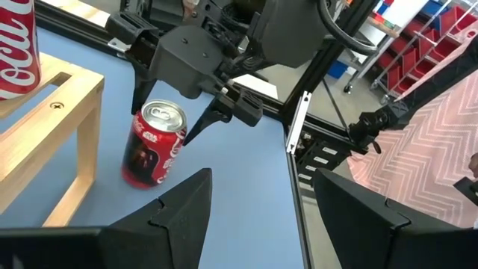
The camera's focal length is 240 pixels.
closest between the placed red can near x=158, y=128 and the red cola can near x=20, y=70 - The red cola can
true width of the placed red can near x=158, y=128 - 64 millimeters
